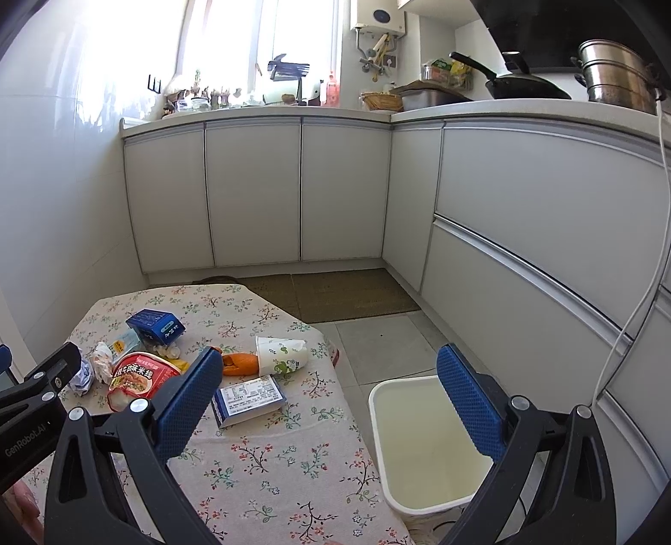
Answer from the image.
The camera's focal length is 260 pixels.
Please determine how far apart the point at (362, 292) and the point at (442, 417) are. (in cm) About 75.3 cm.
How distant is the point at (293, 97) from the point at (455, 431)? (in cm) About 155.4 cm.
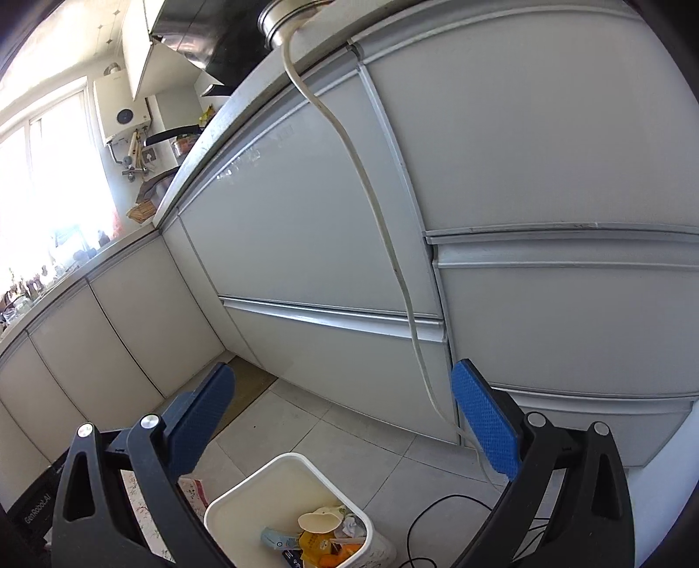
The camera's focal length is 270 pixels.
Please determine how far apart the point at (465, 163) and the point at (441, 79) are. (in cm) About 7.9 cm.
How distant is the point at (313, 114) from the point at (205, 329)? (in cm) About 112.8 cm.
